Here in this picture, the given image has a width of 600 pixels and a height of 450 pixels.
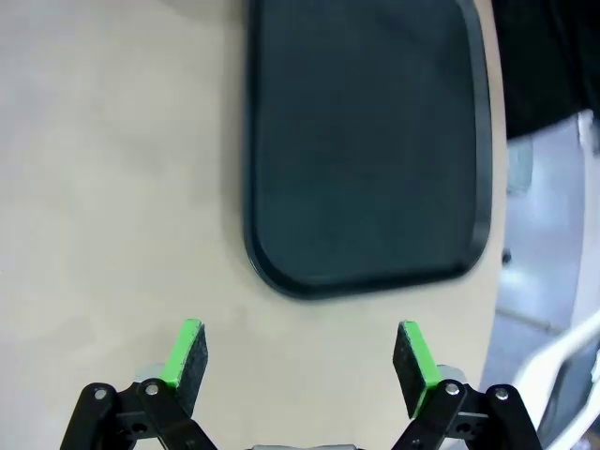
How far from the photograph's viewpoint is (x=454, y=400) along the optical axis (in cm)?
8.1

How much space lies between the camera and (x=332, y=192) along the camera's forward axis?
0.265 metres

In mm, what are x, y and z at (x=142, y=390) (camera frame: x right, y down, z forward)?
(-46, 46, 84)

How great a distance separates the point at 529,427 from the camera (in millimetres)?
65

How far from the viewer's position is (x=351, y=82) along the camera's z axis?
0.857 feet

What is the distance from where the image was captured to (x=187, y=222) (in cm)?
22.9

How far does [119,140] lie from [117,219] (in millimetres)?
55

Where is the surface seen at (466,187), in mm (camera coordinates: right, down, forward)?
(174, -48, 326)

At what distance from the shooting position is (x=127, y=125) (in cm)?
20.4

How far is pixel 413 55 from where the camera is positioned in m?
0.283

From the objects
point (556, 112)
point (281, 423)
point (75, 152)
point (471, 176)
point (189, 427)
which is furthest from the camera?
point (556, 112)

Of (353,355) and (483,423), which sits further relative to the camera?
(353,355)

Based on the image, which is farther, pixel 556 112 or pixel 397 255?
pixel 556 112

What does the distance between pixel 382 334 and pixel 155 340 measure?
0.201 metres

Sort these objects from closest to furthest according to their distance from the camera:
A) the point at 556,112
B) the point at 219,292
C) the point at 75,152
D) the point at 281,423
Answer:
the point at 75,152 → the point at 219,292 → the point at 281,423 → the point at 556,112

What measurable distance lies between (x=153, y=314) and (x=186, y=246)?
57mm

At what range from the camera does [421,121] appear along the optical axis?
11.55 inches

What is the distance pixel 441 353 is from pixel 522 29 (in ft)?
1.469

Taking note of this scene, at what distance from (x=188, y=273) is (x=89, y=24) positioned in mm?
204

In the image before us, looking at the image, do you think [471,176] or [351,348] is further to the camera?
[471,176]

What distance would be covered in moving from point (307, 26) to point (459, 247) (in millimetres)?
261

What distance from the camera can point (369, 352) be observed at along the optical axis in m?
0.301

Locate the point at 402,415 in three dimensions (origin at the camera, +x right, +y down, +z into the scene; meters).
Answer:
(0.114, 0.205, 0.330)
